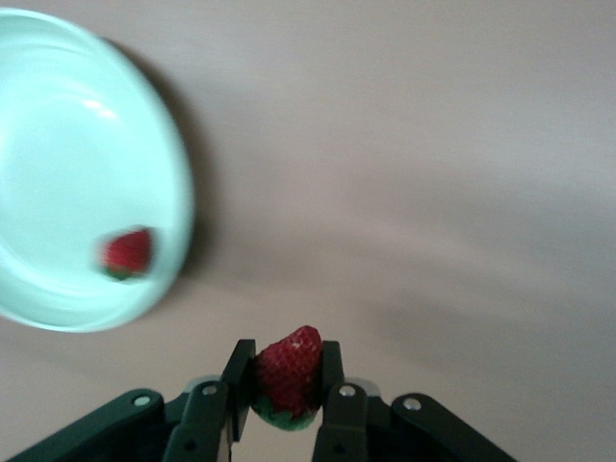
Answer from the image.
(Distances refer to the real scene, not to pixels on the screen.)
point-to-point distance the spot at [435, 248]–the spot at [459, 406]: 12 cm
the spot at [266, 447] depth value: 29 cm
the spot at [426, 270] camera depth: 24 cm
